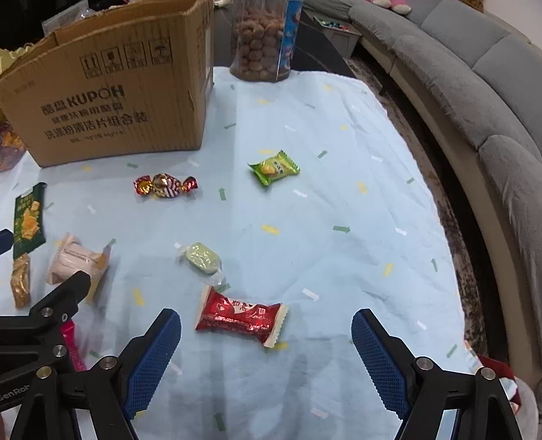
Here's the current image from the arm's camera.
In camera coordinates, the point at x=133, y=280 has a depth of 18 cm.
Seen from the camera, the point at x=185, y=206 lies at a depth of 22 cm.
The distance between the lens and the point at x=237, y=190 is 23 cm.
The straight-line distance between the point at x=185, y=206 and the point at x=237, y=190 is 5 cm.
